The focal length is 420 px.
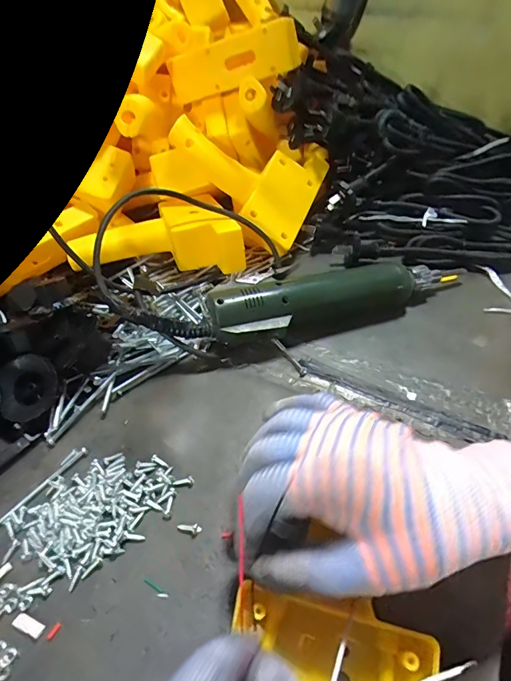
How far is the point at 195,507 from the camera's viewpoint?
0.27 m

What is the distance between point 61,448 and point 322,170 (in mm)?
370

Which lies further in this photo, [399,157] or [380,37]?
[380,37]

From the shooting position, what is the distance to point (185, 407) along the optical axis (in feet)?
1.06

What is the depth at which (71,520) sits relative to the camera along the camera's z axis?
0.26 m

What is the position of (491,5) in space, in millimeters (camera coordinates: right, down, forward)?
(247, -350, 436)

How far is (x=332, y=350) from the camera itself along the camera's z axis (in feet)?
1.18

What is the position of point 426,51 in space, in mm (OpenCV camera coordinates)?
(262, -443, 641)

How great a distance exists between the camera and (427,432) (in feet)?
1.01

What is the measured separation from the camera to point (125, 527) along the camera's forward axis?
0.27 meters

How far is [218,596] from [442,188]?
0.44 metres

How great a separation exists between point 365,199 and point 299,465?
35.8cm

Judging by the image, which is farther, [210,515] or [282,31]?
[282,31]

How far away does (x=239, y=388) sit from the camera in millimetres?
336

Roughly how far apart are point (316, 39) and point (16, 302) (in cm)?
43.5

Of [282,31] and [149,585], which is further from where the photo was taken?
[282,31]

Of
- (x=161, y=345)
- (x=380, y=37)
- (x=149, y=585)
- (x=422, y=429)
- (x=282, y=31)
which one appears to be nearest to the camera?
(x=149, y=585)

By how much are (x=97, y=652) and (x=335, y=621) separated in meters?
0.13

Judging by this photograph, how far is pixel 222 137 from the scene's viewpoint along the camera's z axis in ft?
1.44

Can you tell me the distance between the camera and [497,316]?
15.21 inches

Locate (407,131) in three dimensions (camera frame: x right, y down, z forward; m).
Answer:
(0.166, -0.227, 0.455)

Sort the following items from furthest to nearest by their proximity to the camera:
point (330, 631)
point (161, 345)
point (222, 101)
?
point (222, 101)
point (161, 345)
point (330, 631)

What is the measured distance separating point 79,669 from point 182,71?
0.50 meters
